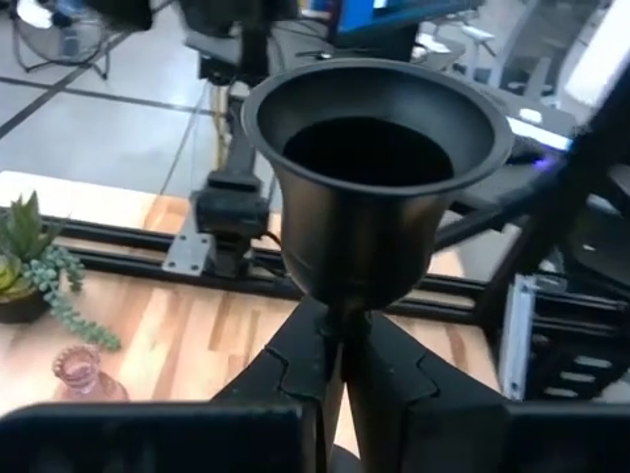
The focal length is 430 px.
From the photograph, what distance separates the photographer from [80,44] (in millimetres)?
2627

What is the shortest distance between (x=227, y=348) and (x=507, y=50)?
2379 mm

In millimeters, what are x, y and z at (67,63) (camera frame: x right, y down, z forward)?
(-1578, -1099, 2627)

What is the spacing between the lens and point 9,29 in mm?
2886

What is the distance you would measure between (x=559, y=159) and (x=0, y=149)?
2322 millimetres

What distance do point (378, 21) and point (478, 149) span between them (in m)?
0.72

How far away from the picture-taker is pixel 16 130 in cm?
206.9

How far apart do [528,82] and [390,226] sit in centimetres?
273.1

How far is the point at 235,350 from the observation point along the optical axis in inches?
19.57

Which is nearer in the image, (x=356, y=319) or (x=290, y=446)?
(x=290, y=446)

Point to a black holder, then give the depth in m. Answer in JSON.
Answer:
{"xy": [369, 172], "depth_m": 0.093}

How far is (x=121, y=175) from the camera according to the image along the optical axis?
1944mm

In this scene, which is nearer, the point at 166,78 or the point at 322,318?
the point at 322,318

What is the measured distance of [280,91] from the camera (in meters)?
0.08

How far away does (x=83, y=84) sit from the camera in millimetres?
2496

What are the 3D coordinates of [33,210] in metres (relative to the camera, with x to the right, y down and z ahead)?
(-0.319, -0.029, 0.464)

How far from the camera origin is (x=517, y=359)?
51.6 centimetres
